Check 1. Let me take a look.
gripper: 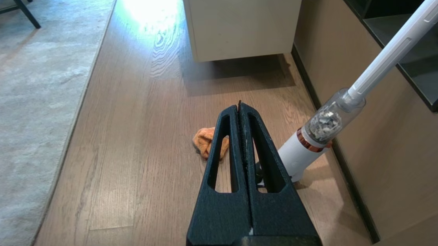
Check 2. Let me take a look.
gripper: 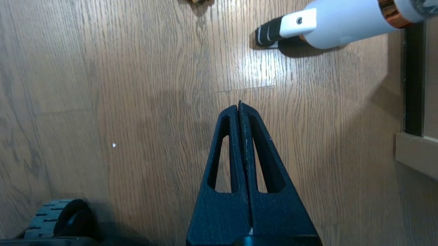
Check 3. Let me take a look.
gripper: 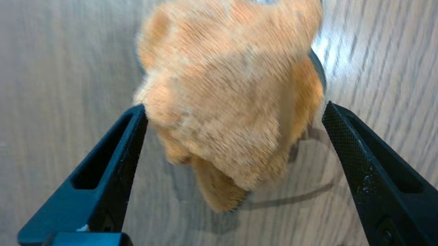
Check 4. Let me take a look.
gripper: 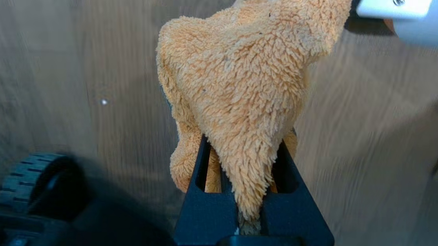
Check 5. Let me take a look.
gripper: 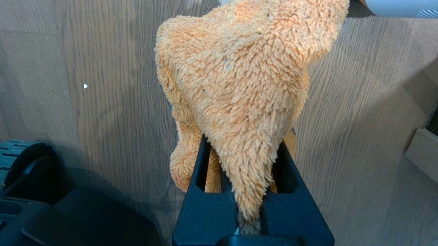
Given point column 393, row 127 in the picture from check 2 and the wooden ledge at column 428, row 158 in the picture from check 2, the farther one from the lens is point column 393, row 127 in the picture from check 2.
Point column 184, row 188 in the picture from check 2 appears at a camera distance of 53.7 centimeters.
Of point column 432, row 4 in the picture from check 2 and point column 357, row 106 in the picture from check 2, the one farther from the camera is point column 357, row 106 in the picture from check 2.
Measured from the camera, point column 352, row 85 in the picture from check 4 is 39.1 centimeters away.
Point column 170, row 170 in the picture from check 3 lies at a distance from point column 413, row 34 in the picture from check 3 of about 19.8 centimeters.
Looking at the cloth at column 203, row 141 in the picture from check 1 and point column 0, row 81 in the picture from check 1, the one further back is point column 0, row 81 in the picture from check 1.
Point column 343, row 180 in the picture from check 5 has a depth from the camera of 50.9 centimeters.
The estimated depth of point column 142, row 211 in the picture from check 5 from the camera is 53.0 centimeters.
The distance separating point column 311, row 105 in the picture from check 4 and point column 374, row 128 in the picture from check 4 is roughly 11.9 centimeters.
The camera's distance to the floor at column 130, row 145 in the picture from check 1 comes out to 87.4 centimeters.
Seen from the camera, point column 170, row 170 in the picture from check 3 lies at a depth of 20.9 centimeters.
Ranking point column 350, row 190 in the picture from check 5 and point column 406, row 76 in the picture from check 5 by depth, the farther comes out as point column 350, row 190 in the picture from check 5.
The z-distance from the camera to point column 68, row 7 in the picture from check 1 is 150.4 centimeters.
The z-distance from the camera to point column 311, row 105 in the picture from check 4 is 40.6 centimeters.
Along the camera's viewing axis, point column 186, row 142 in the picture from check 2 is 52.3 centimeters out.
